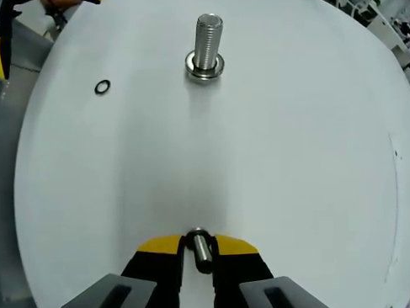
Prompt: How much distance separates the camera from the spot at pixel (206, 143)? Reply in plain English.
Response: It's about 5.8 inches away.

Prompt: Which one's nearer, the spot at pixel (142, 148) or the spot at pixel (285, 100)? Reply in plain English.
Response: Should be the spot at pixel (142, 148).

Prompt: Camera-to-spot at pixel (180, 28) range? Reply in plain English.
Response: Maybe 7.0 inches.

